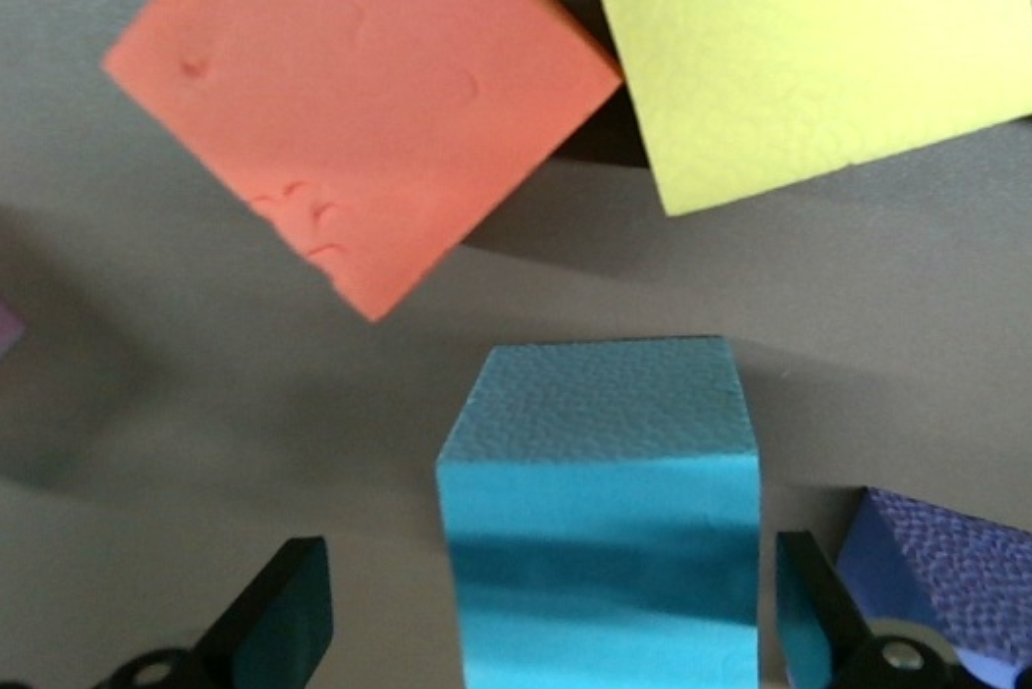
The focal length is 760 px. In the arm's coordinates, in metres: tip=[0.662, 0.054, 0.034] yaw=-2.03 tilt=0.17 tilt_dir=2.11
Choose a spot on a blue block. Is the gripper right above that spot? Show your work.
Blue block: pixel (605, 548)
Spot straight below the gripper: (555, 544)
Offset right in the image: about 0.013 m
Offset up in the image: about 0.014 m
Image right, in the arm's axes = (cos(yaw), sin(yaw)) = (cos(-2.03), sin(-2.03)) = (-0.443, -0.896)
Image up, in the arm's axes = (-sin(yaw), cos(yaw)) = (0.896, -0.443)
Move = offset right * image right + offset up * image up = 0.013 * (-0.443, -0.896) + 0.014 * (0.896, -0.443) = (0.007, -0.018) m
Target = tip + move = (0.662, 0.054) + (0.007, -0.018) = (0.669, 0.036) m
Distance to move = sqrt(0.007^2 + (-0.018)^2) = 0.019 m
Lined up (within 0.02 m)? 0.019 < 0.02, so yes
